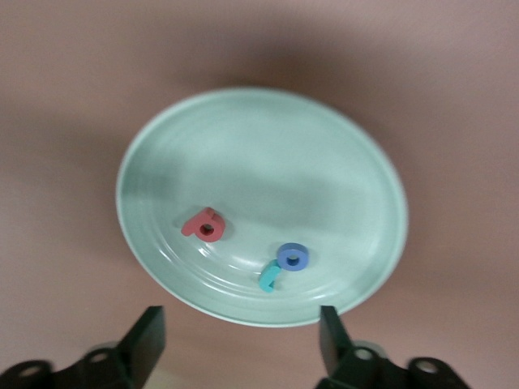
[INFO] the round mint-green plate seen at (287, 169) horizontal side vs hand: right
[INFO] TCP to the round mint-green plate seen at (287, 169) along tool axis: 5.9 centimeters
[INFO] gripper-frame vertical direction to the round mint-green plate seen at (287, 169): up
